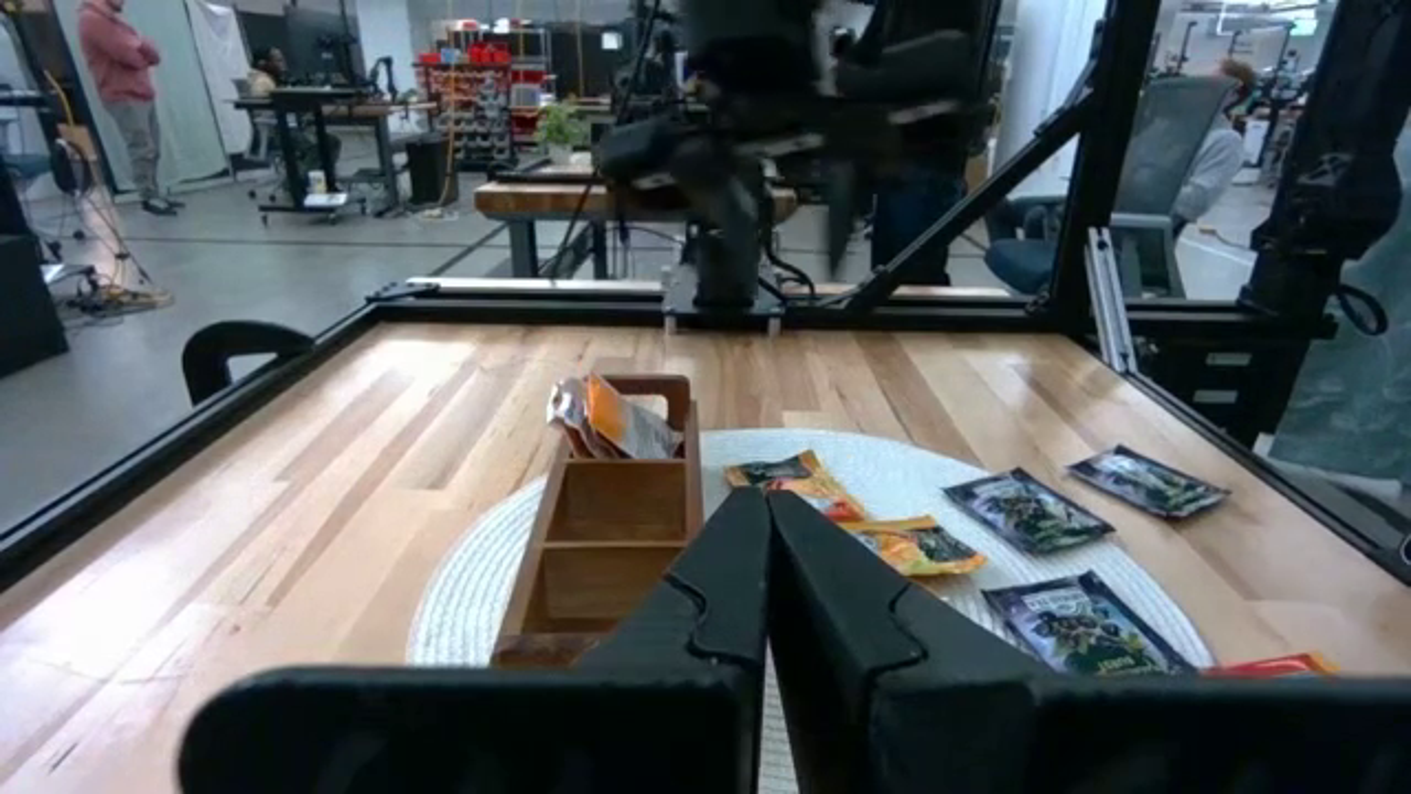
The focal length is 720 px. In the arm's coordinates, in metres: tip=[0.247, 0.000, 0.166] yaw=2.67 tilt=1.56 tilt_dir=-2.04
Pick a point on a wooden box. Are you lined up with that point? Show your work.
Wooden box: at (620, 508)
Where the gripper would land if lowered straight down: below the image
Error right in the image ≈ -0.059 m
Error up in the image ≈ 0.241 m
Image right, in the arm's axes = (cos(yaw), sin(yaw)) = (cos(2.67), sin(2.67)) = (-0.891, 0.454)
Image up, in the arm's axes = (-sin(yaw), cos(yaw)) = (-0.454, -0.891)
Move = error right × image right + error up × image up = -0.059 × (-0.891, 0.454) + 0.241 × (-0.454, -0.891) = (-0.057, -0.242) m
Goal = tip + move = (0.247, 0.000) + (-0.057, -0.242) = (0.190, -0.242) m
Distance to move = √((-0.057)² + (-0.242)²) = 0.249 m
Lined up (within 0.02 m)? 0.249 ≥ 0.02, so no
